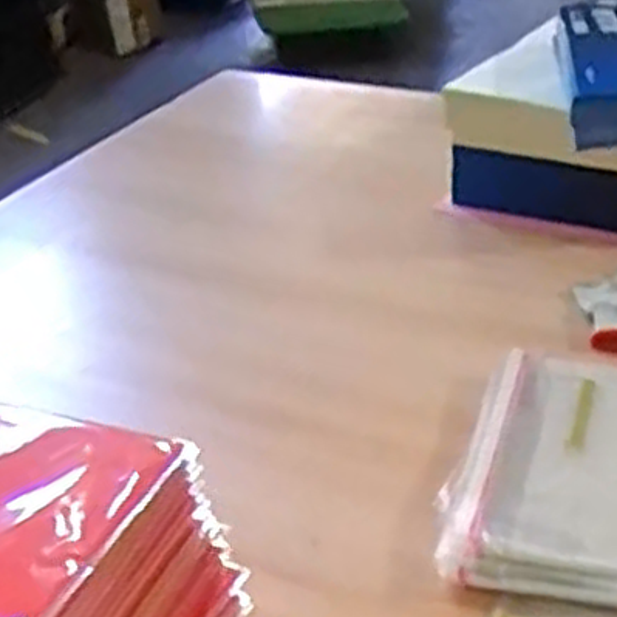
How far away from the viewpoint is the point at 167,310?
1.00 m

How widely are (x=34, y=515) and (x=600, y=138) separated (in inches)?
25.98

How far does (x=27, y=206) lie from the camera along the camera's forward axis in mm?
1214

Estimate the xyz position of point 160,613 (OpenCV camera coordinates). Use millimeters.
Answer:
(-81, 165, 554)

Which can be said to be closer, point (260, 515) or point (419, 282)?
point (260, 515)

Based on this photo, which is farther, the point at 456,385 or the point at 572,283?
the point at 572,283

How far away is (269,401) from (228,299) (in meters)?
0.17

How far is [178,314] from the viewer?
983mm

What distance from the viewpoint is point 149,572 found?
1.786 ft

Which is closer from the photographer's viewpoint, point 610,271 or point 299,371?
point 299,371

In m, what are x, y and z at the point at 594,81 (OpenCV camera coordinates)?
(0.257, -0.202, 0.951)

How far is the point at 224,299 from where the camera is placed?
99.5 centimetres

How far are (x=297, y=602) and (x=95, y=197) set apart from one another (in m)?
0.70

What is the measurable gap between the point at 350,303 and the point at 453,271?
109 mm

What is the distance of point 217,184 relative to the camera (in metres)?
1.20

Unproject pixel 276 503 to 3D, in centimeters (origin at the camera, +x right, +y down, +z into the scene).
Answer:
(-2.3, 13.9, 73.6)

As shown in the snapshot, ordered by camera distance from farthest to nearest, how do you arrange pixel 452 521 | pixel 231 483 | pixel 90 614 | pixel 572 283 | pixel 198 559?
pixel 572 283
pixel 231 483
pixel 452 521
pixel 198 559
pixel 90 614

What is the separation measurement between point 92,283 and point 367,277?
0.28 m

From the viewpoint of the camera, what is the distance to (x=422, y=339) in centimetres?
87.4

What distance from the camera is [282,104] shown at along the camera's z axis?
4.610 feet

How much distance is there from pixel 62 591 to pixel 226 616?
0.16 metres

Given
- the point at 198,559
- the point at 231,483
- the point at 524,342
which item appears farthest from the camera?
the point at 524,342

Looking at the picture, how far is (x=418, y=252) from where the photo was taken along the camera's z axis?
3.344 feet
